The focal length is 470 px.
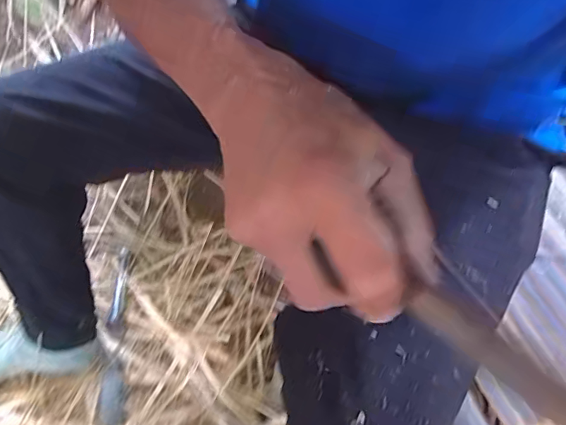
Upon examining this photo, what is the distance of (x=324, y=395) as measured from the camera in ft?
1.247

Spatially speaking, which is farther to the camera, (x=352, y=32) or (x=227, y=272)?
(x=227, y=272)

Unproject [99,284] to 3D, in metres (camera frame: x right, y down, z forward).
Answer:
(-0.339, 0.133, 0.817)

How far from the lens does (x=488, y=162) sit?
18.07 inches

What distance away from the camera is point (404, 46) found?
0.338m

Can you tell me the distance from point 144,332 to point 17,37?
2.562 ft

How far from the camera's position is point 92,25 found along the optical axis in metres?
1.042

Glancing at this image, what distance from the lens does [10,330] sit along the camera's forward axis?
0.738 metres

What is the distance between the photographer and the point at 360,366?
0.378m

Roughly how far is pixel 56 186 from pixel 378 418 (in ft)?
1.470

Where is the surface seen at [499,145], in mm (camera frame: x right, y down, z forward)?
(187, -59, 460)

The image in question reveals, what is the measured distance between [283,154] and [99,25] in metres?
1.034

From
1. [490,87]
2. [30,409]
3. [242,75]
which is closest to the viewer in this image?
[242,75]

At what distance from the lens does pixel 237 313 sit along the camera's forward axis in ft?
2.672

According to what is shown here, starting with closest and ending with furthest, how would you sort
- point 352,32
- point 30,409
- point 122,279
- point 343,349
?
1. point 352,32
2. point 343,349
3. point 30,409
4. point 122,279

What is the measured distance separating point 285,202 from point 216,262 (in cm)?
66.6

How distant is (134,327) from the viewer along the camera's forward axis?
783 millimetres

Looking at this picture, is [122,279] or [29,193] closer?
[29,193]

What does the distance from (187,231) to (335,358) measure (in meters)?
0.545

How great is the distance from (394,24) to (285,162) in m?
0.181

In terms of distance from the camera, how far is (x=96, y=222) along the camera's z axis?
2.813ft

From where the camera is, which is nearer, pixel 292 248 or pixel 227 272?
pixel 292 248

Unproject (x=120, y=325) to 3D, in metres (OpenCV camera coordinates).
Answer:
(-0.285, 0.199, 0.777)
